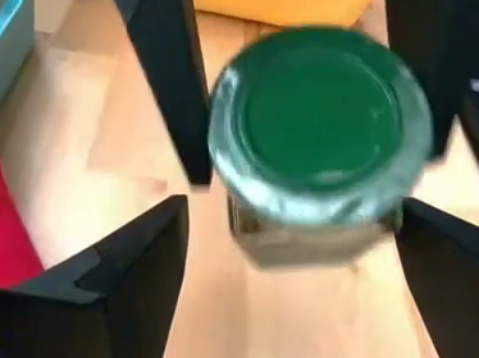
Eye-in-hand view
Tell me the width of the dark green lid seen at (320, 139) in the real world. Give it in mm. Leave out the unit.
42
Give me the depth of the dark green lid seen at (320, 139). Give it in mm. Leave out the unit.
79
